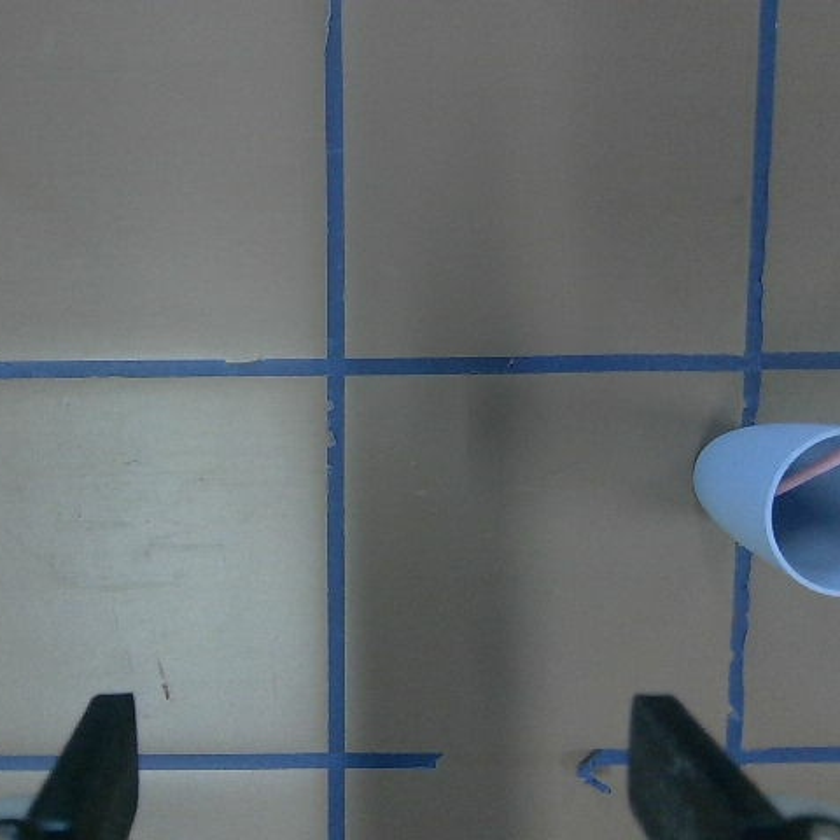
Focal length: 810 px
Which way must you shift to be aligned with the chopstick at (821, 469): left or right?
Options: left | right
=> right
Which way must you shift to be aligned with the cup at (800, 508): left or right?
Options: left | right
=> right
The chopstick at (821, 469): how far above or below the gripper axis, as the wrist camera sees it in centimeters?
=> 0.4 cm up
